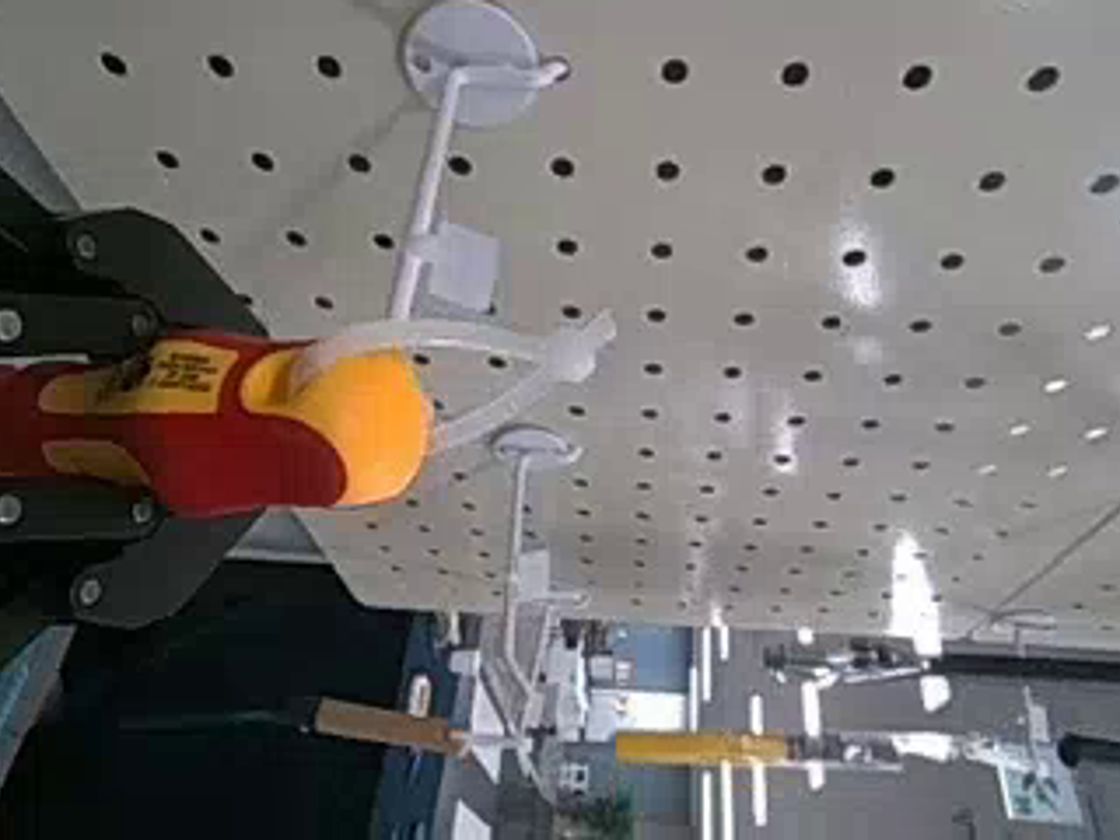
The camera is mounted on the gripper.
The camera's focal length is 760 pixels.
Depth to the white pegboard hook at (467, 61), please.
~18.4 cm

